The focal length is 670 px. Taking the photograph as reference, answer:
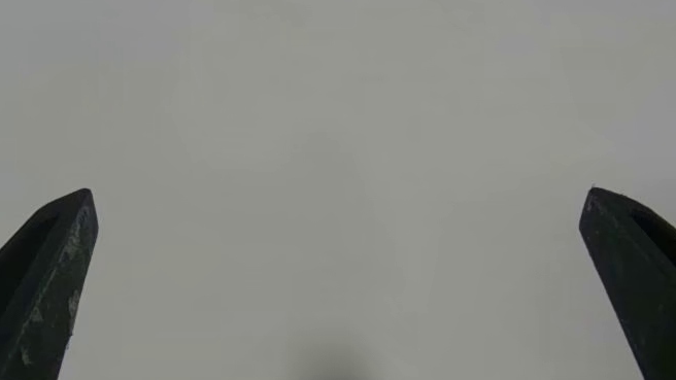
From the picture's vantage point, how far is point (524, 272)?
0.784 feet

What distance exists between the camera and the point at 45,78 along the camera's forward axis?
12.27 inches

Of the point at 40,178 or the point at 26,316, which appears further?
the point at 40,178

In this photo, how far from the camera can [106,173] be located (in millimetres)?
265

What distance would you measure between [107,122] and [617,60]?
0.249 m

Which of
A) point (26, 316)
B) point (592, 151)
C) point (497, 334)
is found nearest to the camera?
point (26, 316)

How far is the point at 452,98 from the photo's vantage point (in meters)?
0.313

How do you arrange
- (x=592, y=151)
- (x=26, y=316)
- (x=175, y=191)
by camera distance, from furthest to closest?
(x=592, y=151) → (x=175, y=191) → (x=26, y=316)

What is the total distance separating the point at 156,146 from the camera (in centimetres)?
27.8

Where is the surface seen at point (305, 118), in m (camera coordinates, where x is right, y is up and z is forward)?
(-0.015, 0.031, 0.298)

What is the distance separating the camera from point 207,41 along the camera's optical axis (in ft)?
1.119

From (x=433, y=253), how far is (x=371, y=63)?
12.5 centimetres

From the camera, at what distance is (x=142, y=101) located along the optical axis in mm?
301

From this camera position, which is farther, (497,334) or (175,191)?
(175,191)

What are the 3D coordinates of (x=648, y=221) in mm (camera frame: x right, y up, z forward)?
(49, -5, 110)

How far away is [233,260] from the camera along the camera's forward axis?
236mm

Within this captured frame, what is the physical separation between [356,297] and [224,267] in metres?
0.048

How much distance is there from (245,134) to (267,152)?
0.050ft

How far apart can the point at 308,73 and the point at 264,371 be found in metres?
0.165

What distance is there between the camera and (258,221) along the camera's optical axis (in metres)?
0.250

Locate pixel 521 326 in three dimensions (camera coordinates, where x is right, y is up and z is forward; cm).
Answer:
(6.0, -4.5, 22.2)

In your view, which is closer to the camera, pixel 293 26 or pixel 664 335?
pixel 664 335

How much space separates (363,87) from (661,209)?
135 mm
